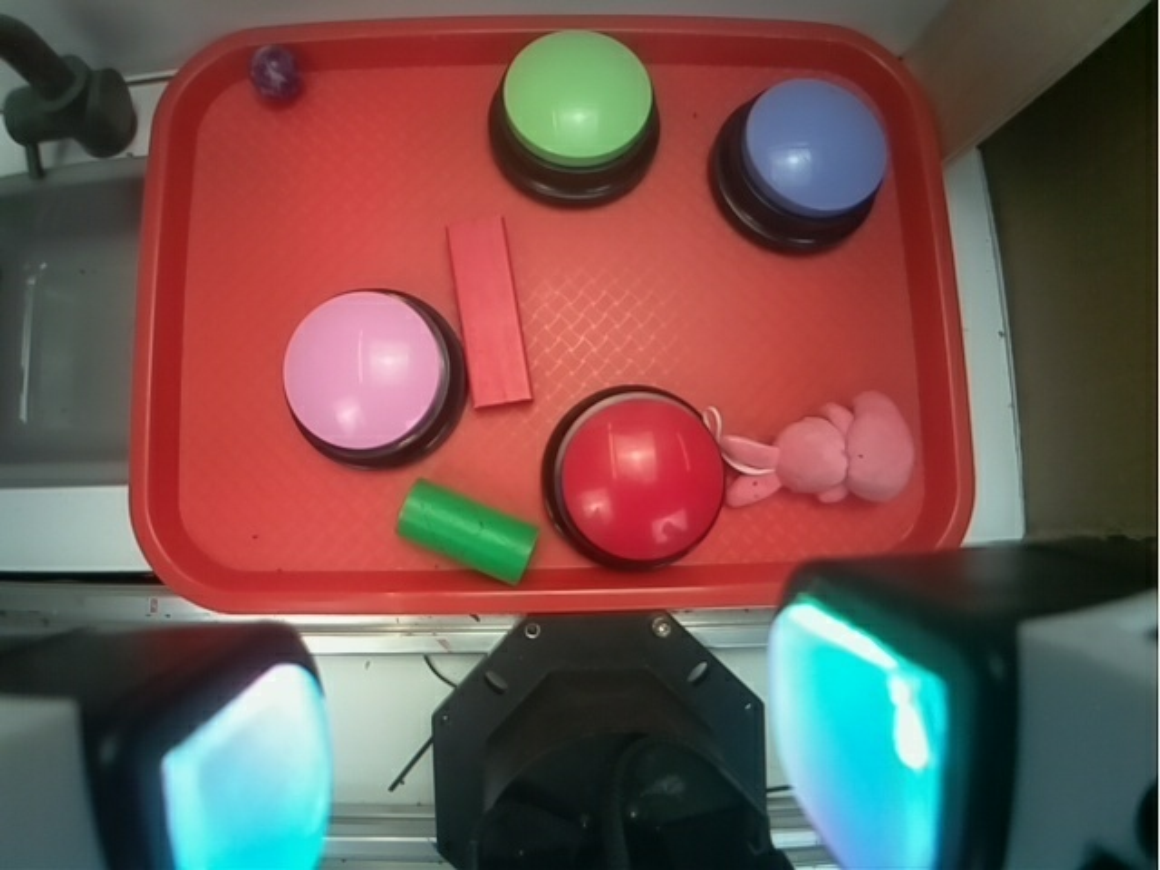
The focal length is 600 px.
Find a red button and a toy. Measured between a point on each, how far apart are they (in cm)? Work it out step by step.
Red button: at (638, 475), depth ≈ 26.3 cm
Toy: at (834, 455), depth ≈ 27.5 cm
Difference in the image plane ≈ 9.4 cm
Depth difference = 27.5 - 26.3 = 1.2 cm
Total distance = √(difference in the image plane² + depth difference²) = √(9.4² + 1.2²) = 9.5 cm
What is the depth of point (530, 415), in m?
0.302
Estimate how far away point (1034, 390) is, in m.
0.306
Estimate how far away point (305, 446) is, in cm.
29.9
